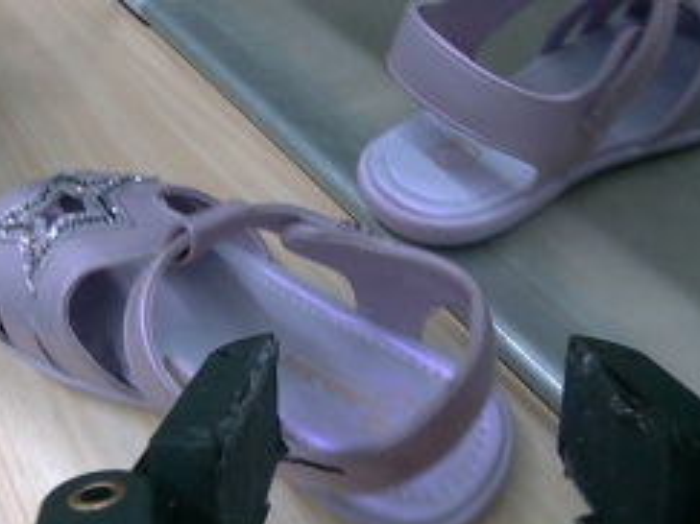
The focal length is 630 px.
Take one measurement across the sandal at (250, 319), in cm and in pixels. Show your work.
Real size ≈ 15.9 cm
Endpoints: (3, 198), (512, 448)
Size in pixels = √((512 - 3)² + (448 - 198)²) = 567 px
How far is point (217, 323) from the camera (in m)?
0.182
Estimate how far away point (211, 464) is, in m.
0.071
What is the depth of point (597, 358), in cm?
9.1
